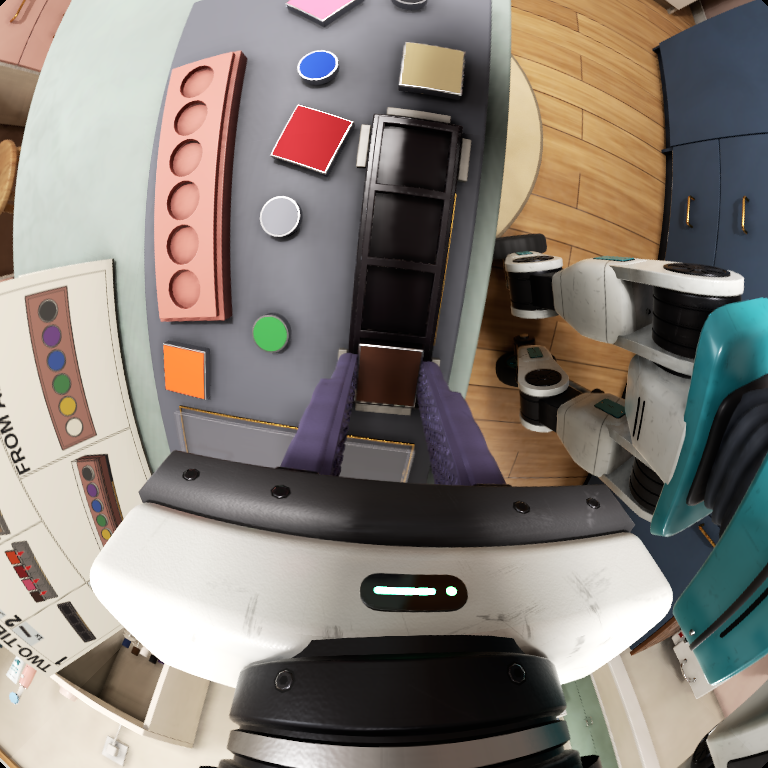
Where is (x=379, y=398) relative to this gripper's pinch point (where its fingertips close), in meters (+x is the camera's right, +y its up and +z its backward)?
(-0.005, -0.015, -0.001)

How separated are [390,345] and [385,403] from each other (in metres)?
0.039

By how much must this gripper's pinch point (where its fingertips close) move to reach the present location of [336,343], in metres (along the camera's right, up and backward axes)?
(-0.035, 0.021, -0.008)

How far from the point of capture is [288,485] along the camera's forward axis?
0.072m

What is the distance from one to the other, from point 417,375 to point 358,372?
0.037 metres

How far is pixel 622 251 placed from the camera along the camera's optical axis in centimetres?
92.5

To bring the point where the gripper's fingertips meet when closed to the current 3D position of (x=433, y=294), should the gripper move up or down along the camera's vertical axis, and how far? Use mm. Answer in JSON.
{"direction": "up", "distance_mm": 49}

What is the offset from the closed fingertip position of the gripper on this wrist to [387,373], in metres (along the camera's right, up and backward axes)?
(0.000, 0.001, 0.006)

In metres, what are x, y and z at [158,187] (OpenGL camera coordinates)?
(-0.150, 0.130, -0.151)

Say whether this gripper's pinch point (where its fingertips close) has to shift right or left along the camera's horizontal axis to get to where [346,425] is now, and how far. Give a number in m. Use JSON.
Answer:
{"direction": "left", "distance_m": 0.019}

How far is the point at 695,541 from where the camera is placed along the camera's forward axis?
0.596 m

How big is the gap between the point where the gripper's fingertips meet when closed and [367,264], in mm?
71

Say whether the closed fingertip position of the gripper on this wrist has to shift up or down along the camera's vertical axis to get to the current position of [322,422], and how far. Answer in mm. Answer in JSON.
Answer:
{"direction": "down", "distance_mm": 20}

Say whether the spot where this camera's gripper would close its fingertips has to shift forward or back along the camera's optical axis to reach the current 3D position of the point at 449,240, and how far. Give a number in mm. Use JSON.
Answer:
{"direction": "back", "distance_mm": 24}

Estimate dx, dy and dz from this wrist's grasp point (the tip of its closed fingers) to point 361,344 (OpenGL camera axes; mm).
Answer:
(-16, 18, 13)

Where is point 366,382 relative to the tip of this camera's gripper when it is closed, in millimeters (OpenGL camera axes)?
(-14, -5, 3)

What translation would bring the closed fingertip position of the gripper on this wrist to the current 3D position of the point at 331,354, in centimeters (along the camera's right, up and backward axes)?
(-3.8, 1.4, -1.1)

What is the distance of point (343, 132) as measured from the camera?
15.3cm

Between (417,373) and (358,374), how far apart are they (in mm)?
37

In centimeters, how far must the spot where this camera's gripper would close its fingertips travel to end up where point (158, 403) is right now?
21.7
